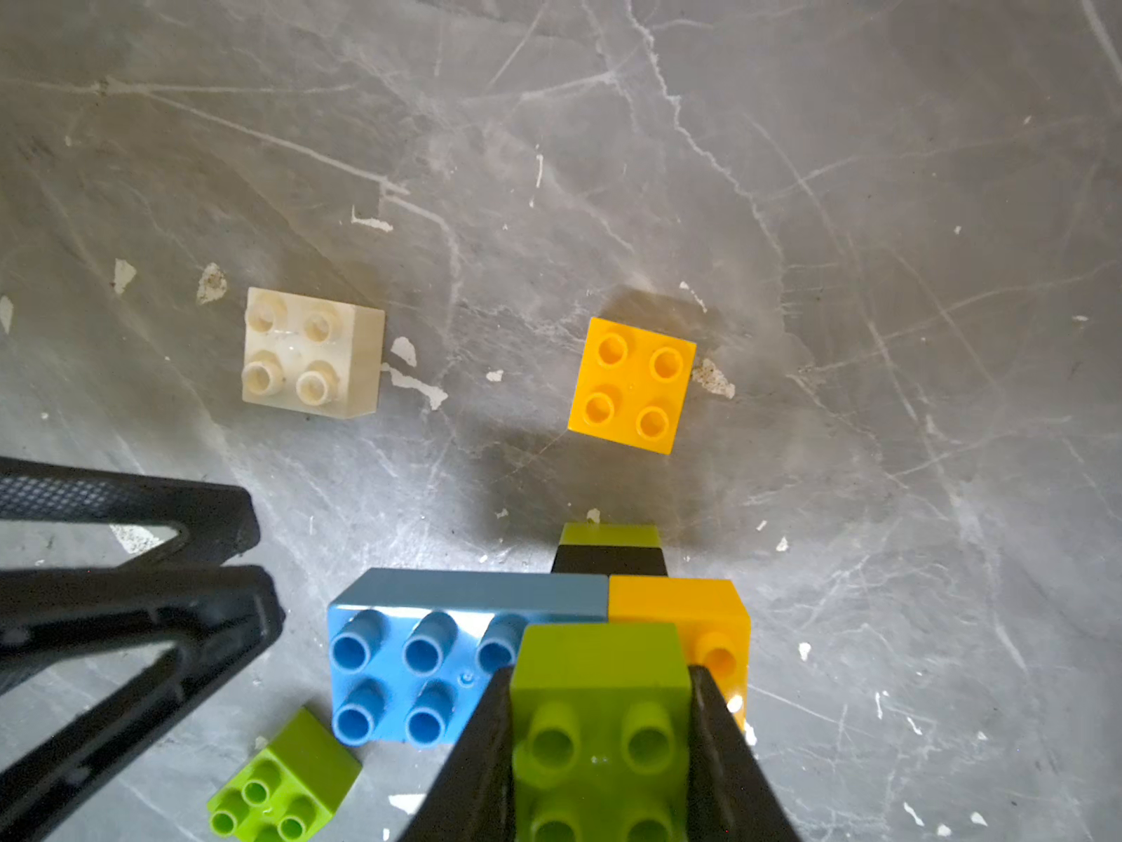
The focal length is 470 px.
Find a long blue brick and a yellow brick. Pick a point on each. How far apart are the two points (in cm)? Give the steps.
Long blue brick: at (415, 657), depth ≈ 10.4 cm
Yellow brick: at (632, 387), depth ≈ 13.6 cm
Offset in the image plane ≈ 7.7 cm
Depth offset = 13.6 - 10.4 = 3.2 cm
Total distance = sqrt(offset in the image plane^2 + depth offset^2) = sqrt(7.7^2 + 3.2^2) = 8.3 cm
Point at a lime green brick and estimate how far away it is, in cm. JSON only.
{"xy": [601, 734], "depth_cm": 7.8}
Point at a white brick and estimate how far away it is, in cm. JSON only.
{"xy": [313, 352], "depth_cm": 13.8}
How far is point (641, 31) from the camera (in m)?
0.142
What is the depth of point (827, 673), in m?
0.165
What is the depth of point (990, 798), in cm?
17.0
